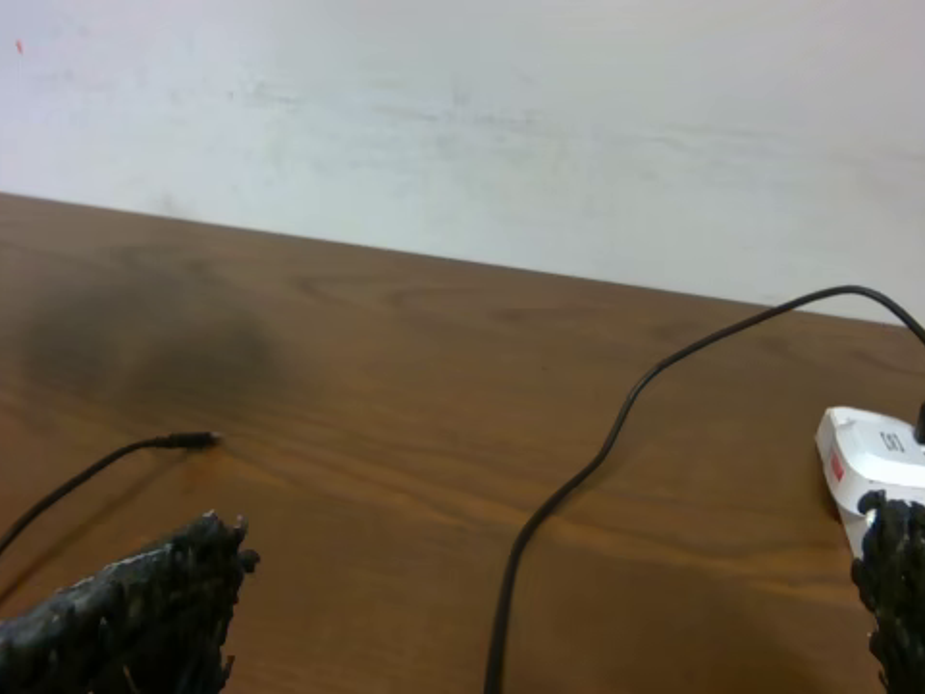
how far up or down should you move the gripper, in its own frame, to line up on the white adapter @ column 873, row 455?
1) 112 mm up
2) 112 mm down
2

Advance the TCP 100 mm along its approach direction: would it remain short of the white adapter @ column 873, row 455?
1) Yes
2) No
1

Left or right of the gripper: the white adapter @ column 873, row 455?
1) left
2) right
2

